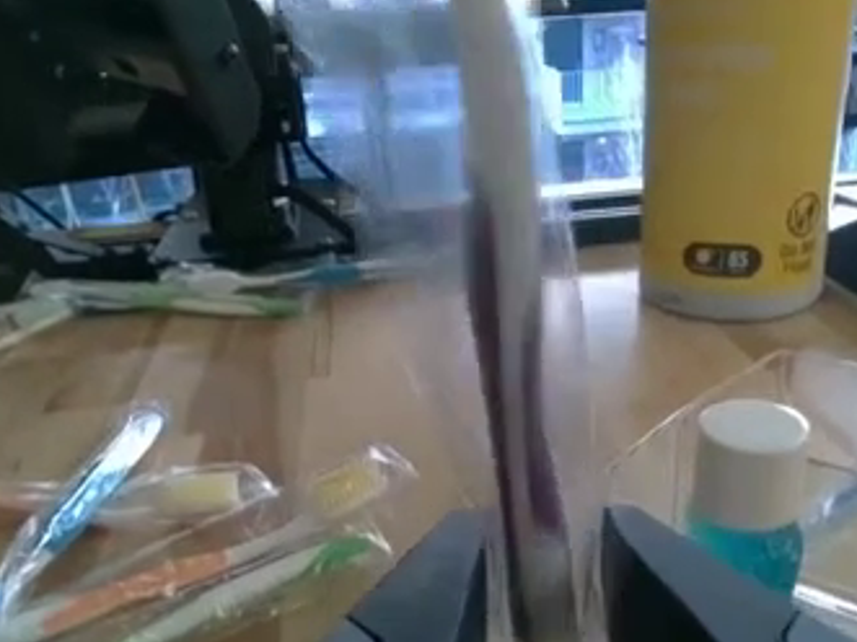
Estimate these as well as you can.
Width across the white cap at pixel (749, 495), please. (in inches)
0.9 inches

